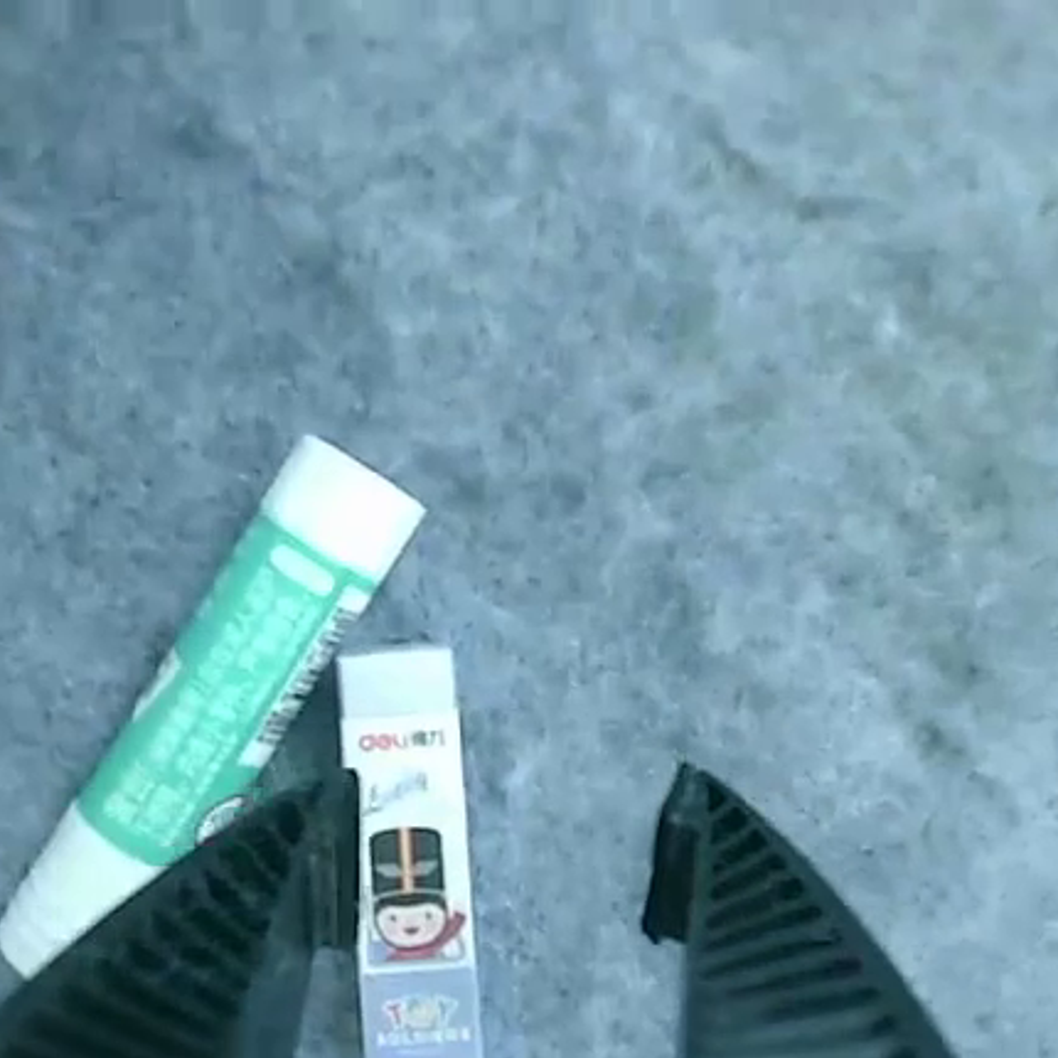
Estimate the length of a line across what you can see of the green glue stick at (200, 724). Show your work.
True size ≈ 1.9 cm
Endpoints: (146, 690), (265, 764)
Size in pixels = √((265 - 146)² + (764 - 690)²) = 140 px
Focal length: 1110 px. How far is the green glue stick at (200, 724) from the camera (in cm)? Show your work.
Depth = focal length · true size / size in pixels = 1110 · 1.9 / 140 = 15.1 cm
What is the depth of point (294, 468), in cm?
14.8
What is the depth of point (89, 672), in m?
0.162
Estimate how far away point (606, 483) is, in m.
0.160
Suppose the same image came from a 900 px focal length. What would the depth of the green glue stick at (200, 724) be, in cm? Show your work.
Depth = focal length · true size / size in pixels = 900 · 1.9 / 140 = 12.2 cm
